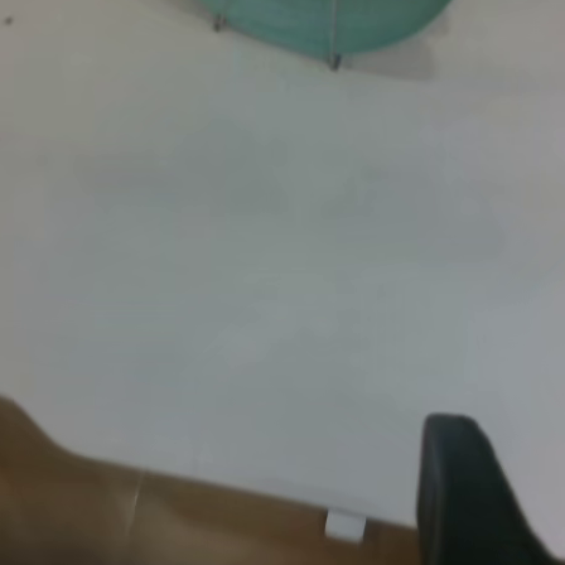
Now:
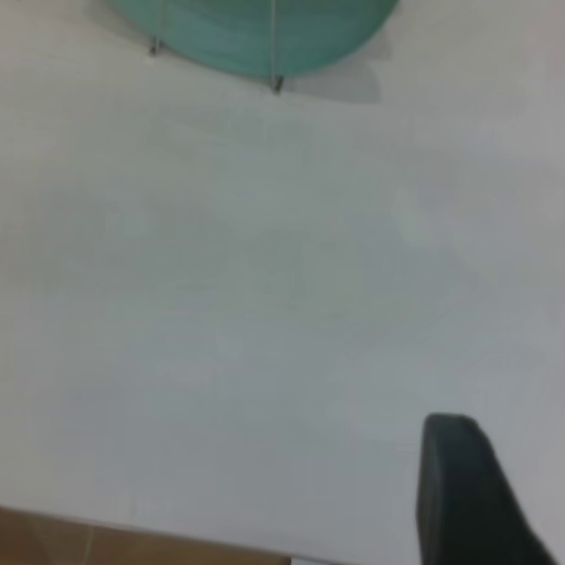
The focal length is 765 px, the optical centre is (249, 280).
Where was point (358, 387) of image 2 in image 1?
[399, 360]
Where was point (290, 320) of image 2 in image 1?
[338, 295]
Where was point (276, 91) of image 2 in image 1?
[334, 68]
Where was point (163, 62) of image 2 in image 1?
[226, 38]
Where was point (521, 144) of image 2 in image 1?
out of view
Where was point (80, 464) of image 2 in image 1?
[144, 419]
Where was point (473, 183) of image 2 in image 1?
[522, 165]
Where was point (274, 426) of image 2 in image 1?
[319, 393]
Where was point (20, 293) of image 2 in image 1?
[92, 261]
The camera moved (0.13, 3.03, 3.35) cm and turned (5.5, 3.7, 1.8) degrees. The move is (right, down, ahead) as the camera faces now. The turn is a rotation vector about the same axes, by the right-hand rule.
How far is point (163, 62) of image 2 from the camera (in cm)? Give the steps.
Same point in image 1: (226, 38)
Lens distortion: small
Corrected for the turn = (226, 38) rotated by (-5.5, -3.7, -1.8) degrees = (171, 117)
Parallax in y = 117 - 62 = 55 px
Pixels from centre = 117 - 280 = -163 px
Depth = (focal length × move down - pixels from centre × move ahead) / parallax = (765 × 3.03 - (-163) × 3.35) / 55 = (2317.95 - (-546.05)) / 55 = 2864 / 55 = 52.1 cm
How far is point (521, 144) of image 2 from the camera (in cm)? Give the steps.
Same point in image 1: out of view, so can't triangulate
Depth ≈ 50.9 cm
